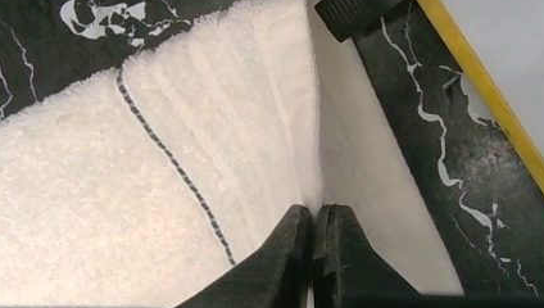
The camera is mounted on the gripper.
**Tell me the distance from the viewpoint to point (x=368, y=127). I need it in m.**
0.187 m

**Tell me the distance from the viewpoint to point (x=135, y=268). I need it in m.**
0.219 m

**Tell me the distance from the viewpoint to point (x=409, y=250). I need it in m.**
0.195 m

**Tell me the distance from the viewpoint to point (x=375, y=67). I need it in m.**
0.182 m

